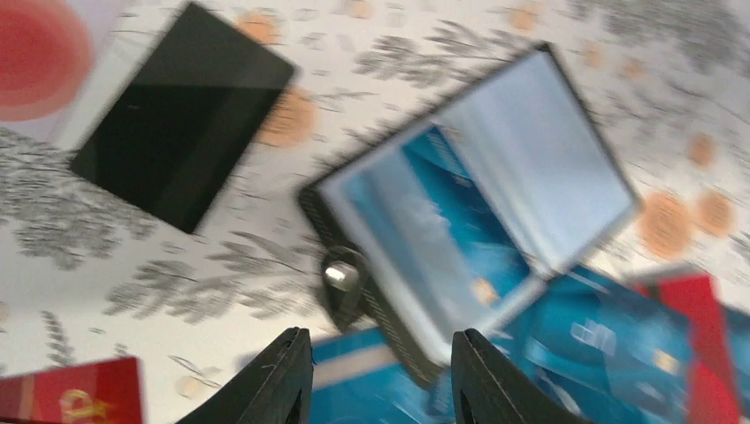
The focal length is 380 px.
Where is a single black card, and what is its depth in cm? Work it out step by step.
Location: (181, 115)
Edges: (128, 202), (238, 30)
Span in pixels = √((238 − 128)² + (202 − 30)²) = 204 px
Actual span ≈ 8.4 cm
Depth = focal length × actual span / span in pixels = 380 × 8.4 / 204 = 15.6 cm
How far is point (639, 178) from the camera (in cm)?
21.5
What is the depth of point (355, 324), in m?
0.17
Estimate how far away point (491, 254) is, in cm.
17.3
